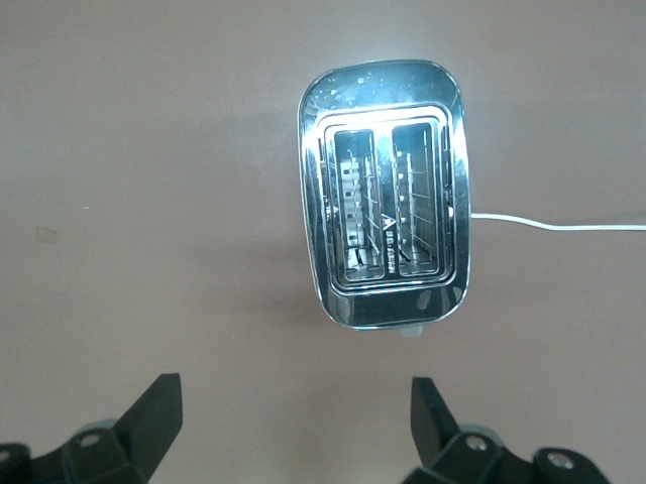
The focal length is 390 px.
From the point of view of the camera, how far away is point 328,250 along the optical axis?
371 millimetres

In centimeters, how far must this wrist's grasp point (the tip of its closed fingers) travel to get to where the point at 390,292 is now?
22.3

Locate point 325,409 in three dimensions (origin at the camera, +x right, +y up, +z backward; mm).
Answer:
(0, -257, -602)

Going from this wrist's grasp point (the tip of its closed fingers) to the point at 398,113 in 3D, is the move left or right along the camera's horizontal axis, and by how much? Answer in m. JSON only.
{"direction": "right", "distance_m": 0.075}

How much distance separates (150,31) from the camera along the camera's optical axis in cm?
50.9

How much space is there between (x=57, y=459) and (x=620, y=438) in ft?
2.53

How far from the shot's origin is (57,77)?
519 millimetres

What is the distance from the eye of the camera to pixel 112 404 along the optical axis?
23.75 inches

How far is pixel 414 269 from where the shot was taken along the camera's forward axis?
1.251 ft

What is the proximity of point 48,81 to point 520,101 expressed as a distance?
24.91 inches

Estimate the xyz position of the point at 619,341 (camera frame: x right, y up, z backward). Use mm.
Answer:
(436, -145, -575)

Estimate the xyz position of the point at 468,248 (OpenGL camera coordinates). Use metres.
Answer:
(0.136, -0.005, -0.371)

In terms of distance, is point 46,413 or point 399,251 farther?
point 46,413

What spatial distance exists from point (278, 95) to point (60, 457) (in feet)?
1.61

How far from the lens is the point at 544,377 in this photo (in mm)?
588

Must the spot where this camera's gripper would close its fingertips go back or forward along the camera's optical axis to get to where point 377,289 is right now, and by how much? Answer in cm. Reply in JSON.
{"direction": "forward", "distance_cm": 21.0}

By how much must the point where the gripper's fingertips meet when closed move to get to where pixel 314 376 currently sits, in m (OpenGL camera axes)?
(-0.006, -0.142, -0.428)

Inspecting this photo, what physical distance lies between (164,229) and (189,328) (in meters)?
0.15

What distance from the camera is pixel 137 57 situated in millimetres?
514

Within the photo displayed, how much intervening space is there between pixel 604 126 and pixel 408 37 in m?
0.29

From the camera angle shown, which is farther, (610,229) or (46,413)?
(46,413)

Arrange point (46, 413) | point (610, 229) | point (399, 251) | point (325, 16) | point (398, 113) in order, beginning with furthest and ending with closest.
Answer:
point (46, 413) > point (610, 229) > point (325, 16) > point (399, 251) > point (398, 113)

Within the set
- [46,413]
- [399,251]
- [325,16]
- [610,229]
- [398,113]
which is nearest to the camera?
[398,113]

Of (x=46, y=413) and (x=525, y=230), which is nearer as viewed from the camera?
(x=525, y=230)

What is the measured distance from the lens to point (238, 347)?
584 mm

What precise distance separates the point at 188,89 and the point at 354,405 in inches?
20.39

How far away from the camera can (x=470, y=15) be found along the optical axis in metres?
0.50
